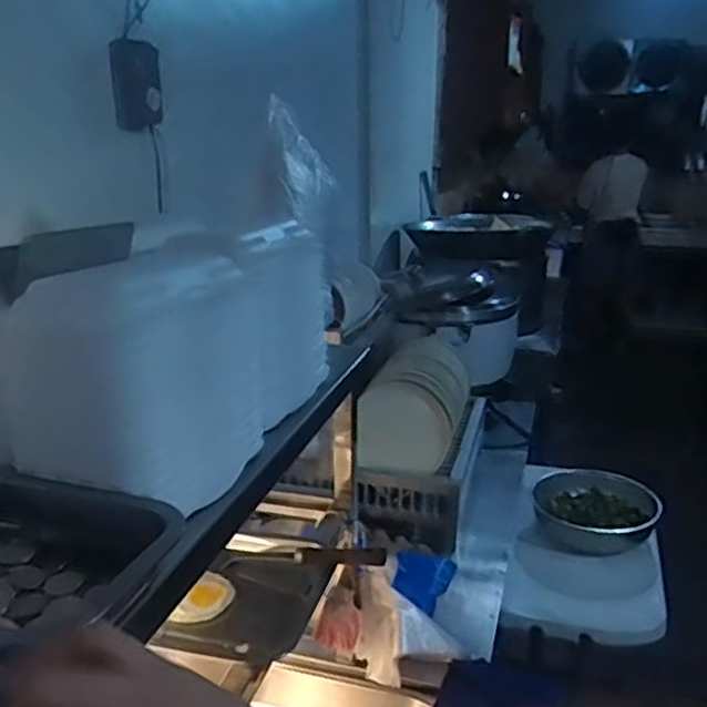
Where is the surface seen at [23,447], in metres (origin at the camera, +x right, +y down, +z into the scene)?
(-0.228, 0.065, 0.493)

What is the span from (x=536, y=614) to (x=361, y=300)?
81.2 centimetres

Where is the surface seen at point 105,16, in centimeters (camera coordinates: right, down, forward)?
(-39.1, -53.2, 112.7)

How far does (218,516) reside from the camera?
1.796 feet

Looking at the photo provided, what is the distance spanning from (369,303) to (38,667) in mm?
1578

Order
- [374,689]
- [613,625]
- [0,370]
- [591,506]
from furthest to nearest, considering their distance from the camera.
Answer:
1. [591,506]
2. [613,625]
3. [374,689]
4. [0,370]

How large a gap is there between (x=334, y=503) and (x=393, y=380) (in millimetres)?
658

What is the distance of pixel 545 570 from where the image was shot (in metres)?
1.53

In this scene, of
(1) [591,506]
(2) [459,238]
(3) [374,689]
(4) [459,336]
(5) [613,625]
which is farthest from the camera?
(2) [459,238]

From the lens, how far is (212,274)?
541 mm

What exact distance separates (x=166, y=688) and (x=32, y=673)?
49 mm

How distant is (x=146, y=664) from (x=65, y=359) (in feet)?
0.81

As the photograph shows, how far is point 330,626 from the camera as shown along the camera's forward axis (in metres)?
0.95

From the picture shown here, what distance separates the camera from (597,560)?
1.51 metres

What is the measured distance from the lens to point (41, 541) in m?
0.46

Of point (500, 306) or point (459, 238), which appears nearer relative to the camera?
point (500, 306)

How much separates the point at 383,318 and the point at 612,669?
4.973 ft

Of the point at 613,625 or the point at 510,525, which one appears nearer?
the point at 613,625

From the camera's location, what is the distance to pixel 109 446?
1.590 ft

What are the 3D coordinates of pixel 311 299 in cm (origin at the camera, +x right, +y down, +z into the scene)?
(-4.4, -5.7, 76.1)

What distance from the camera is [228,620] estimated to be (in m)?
0.71

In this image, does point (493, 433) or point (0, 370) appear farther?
point (493, 433)

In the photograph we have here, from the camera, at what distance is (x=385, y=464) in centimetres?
151.0
